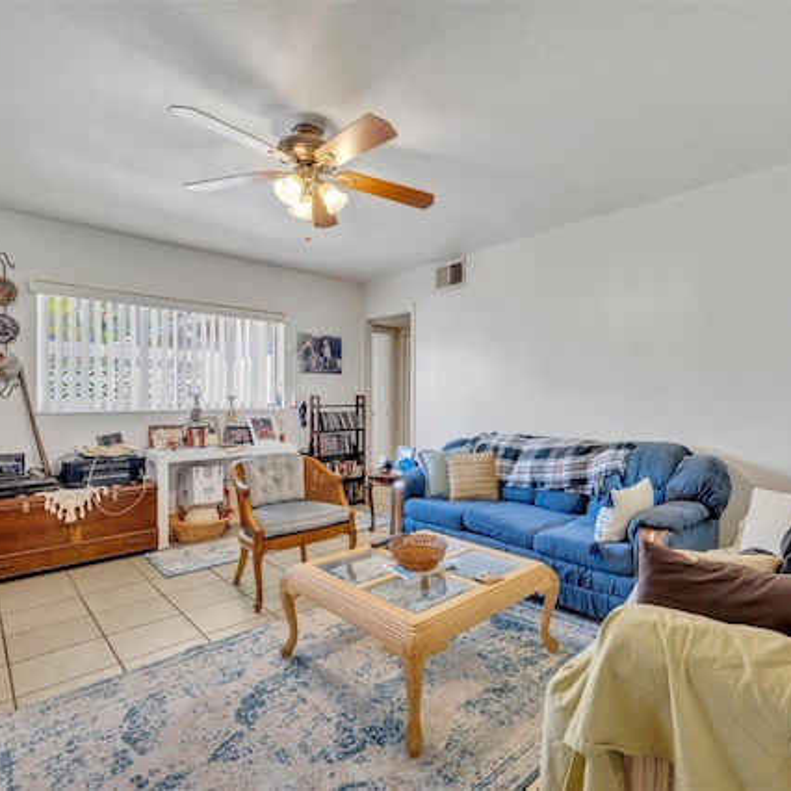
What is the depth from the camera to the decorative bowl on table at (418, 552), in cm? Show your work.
Edges: (389, 548), (447, 548)
Physical size across the line of sight ≈ 25.9 cm
Size in pixels = 447 - 389 = 58 px
Focal length ≈ 490 px
Depth = focal length * physical size / size in pixels = 490 * 25.9 / 58 = 218.8 cm
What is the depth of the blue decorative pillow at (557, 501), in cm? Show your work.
Edges: (534, 500), (586, 504)
Physical size across the line of sight ≈ 35.7 cm
Size in pixels = sqrt((586 - 534)^2 + (504 - 500)^2) = 52 px
Depth = focal length * physical size / size in pixels = 490 * 35.7 / 52 = 336.4 cm
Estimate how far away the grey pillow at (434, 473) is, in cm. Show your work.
Edges: (433, 449), (438, 498)
Physical size across the line of sight ≈ 38.1 cm
Size in pixels = sqrt((438 - 433)^2 + (498 - 449)^2) = 49 px
Depth = focal length * physical size / size in pixels = 490 * 38.1 / 49 = 381.0 cm
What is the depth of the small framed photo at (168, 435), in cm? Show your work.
Edges: (147, 437), (184, 437)
Physical size across the line of sight ≈ 31.9 cm
Size in pixels = 184 - 147 = 37 px
Depth = focal length * physical size / size in pixels = 490 * 31.9 / 37 = 422.5 cm
